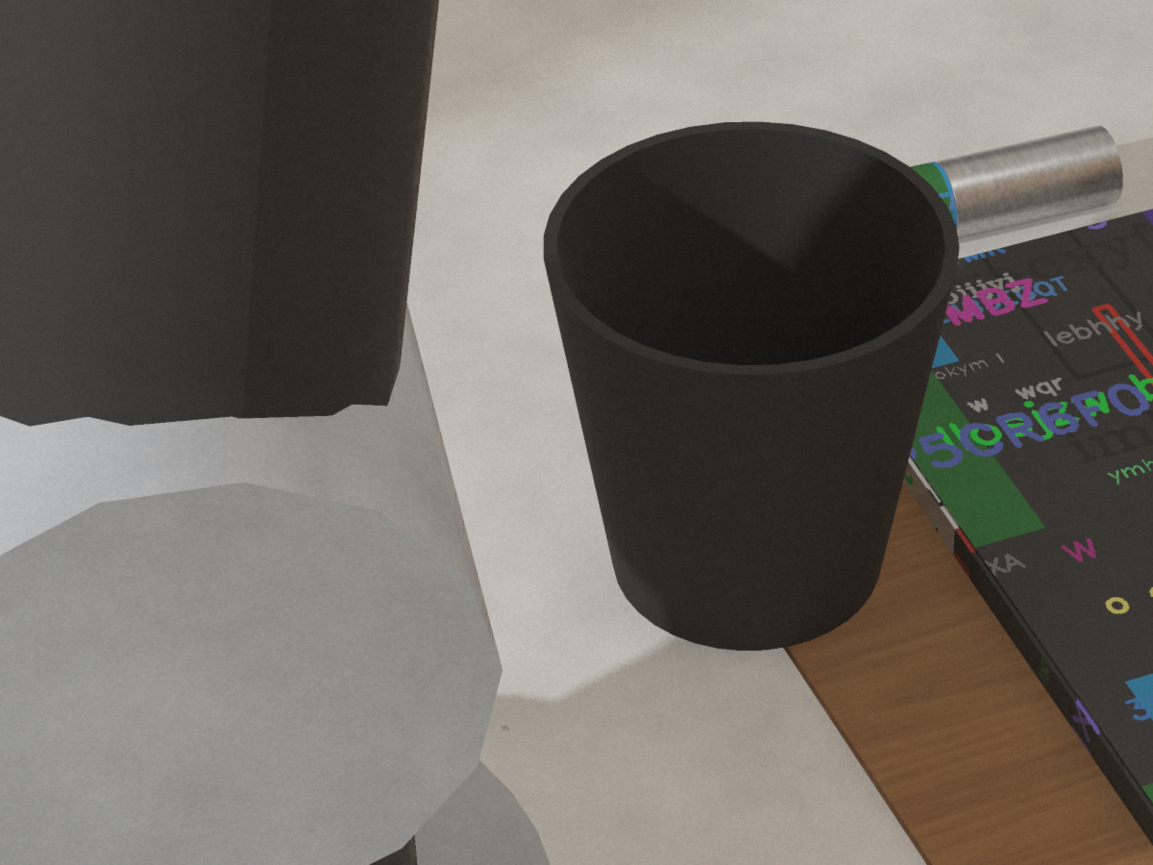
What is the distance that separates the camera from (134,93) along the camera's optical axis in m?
0.465

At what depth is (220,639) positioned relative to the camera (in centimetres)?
51.2

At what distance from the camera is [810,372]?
660 mm

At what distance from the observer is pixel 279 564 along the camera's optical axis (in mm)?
504

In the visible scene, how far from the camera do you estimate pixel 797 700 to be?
72.0cm

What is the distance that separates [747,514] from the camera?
2.272 ft

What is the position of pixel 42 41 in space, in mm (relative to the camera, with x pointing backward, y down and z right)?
(-465, -56, -76)

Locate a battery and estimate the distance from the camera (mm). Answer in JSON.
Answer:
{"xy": [1028, 180], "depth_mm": 835}

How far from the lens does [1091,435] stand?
0.767 metres

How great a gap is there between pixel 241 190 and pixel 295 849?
0.126 metres

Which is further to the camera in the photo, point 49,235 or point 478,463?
point 478,463

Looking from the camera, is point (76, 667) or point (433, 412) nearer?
point (76, 667)

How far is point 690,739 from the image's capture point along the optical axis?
712 millimetres

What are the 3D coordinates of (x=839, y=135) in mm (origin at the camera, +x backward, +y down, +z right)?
(-721, -66, 58)

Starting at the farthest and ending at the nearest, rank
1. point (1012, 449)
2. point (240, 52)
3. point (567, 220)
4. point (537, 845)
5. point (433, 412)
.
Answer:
1. point (1012, 449)
2. point (567, 220)
3. point (537, 845)
4. point (433, 412)
5. point (240, 52)

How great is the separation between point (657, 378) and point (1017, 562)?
115mm

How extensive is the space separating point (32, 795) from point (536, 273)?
0.338 metres

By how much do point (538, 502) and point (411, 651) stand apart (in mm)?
251
